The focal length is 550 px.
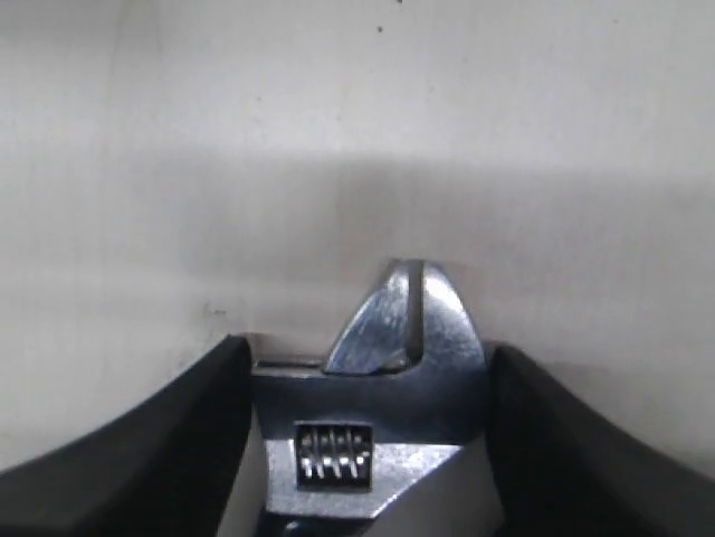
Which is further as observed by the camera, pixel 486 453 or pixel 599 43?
pixel 599 43

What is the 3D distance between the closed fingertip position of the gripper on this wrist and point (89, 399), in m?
0.06

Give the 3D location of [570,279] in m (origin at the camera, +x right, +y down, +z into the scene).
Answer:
(0.046, 0.007, 0.118)

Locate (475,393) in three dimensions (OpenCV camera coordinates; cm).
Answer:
(2.4, 3.0, 11.2)

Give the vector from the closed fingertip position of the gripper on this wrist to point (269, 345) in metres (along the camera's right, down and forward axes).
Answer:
(-0.021, -0.012, 0.001)

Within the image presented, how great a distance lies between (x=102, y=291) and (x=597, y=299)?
107 mm

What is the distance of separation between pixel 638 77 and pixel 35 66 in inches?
4.92

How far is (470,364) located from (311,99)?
0.209 ft

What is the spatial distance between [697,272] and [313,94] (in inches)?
3.51

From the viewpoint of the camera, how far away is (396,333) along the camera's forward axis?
11.3 cm

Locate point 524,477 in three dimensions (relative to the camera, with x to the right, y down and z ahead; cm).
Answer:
(2.1, 2.9, 6.9)

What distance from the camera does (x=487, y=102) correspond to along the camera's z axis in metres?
0.12

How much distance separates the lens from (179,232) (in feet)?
0.39

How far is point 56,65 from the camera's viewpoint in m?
0.12

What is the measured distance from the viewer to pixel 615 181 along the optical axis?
0.12 meters

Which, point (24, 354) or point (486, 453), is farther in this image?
point (24, 354)

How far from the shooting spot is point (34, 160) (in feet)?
0.39

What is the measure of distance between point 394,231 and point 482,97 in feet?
0.11

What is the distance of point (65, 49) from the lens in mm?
116

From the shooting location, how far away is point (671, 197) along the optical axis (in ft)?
0.38

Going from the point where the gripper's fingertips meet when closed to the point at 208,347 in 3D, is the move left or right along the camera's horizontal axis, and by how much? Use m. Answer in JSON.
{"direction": "left", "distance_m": 0.034}

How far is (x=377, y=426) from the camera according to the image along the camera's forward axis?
11.1 centimetres
